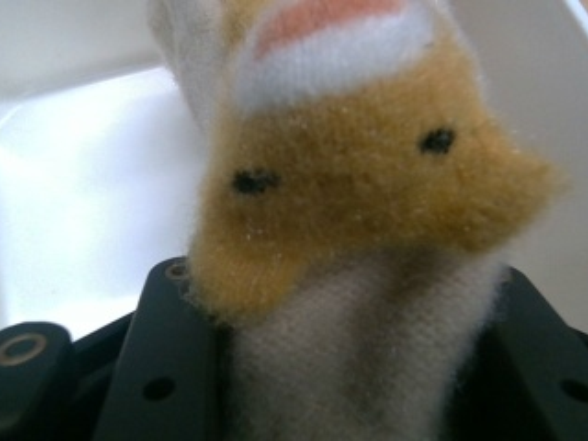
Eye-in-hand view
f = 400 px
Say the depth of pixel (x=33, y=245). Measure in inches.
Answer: 6.5 inches
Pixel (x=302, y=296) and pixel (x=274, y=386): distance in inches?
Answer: 0.6 inches
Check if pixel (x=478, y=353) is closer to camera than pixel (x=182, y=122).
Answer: yes
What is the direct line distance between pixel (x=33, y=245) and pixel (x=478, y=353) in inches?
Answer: 6.8 inches
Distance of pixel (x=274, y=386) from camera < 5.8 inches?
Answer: yes
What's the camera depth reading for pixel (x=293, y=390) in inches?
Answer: 2.5 inches
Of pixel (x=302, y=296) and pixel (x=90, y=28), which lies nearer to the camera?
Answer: pixel (x=302, y=296)
